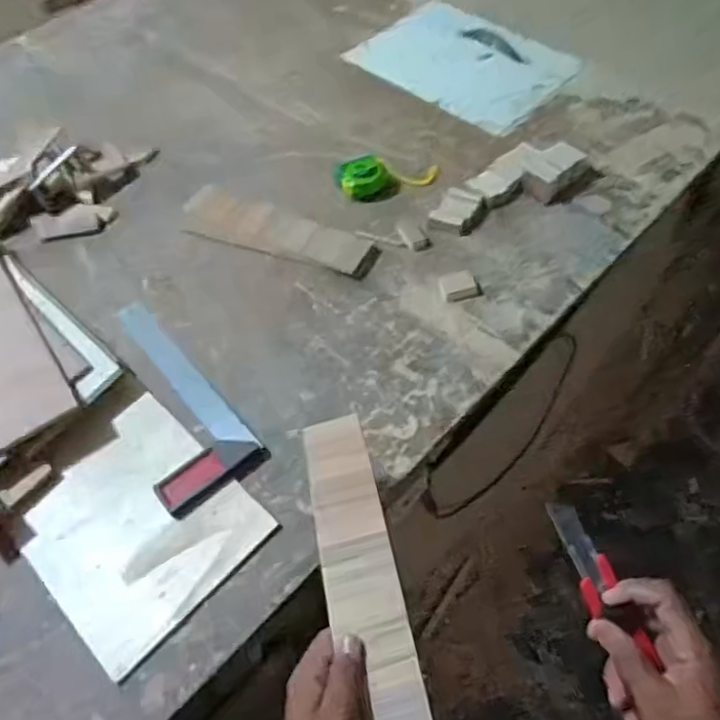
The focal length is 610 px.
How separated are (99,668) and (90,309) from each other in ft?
1.53

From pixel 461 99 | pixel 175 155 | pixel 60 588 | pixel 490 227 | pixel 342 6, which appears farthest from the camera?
pixel 342 6

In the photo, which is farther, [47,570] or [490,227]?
[490,227]

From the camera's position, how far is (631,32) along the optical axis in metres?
1.51

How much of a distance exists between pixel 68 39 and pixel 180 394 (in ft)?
2.97

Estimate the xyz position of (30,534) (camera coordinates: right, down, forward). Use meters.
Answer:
(-0.364, 0.193, 0.678)

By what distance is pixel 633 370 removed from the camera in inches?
66.30

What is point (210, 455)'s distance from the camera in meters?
0.72

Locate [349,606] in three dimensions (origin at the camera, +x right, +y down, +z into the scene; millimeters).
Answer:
(-9, 206, 513)

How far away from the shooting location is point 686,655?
0.41m

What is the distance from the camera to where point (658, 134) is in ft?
3.27

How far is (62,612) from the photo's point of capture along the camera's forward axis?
0.64m

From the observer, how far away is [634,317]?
1.69m

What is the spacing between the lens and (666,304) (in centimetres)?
172.2

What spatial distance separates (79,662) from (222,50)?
103.4cm

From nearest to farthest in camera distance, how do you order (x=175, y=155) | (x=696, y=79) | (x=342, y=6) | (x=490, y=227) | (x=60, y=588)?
(x=60, y=588) → (x=490, y=227) → (x=175, y=155) → (x=342, y=6) → (x=696, y=79)

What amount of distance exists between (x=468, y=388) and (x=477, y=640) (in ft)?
2.96

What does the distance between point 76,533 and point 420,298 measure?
51.0 centimetres

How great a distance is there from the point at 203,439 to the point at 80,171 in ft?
1.74

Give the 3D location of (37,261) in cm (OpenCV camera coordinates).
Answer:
(-48.9, -15.0, 92.8)

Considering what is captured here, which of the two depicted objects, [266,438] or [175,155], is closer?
[266,438]

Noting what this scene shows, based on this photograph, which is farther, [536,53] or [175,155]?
[536,53]

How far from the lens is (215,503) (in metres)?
0.69
